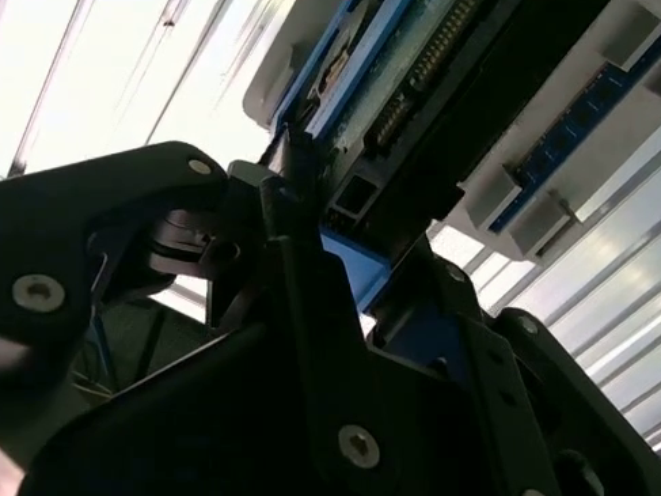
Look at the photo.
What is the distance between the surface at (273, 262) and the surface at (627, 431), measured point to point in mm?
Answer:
73 millimeters.
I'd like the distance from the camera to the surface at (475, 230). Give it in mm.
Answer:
336 millimeters.
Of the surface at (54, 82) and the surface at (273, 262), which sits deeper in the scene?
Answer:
The surface at (54, 82).
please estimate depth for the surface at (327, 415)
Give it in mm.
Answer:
71 millimeters.
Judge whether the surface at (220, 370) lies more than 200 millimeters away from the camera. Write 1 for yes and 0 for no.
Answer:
0
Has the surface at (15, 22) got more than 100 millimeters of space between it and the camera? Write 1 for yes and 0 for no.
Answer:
1
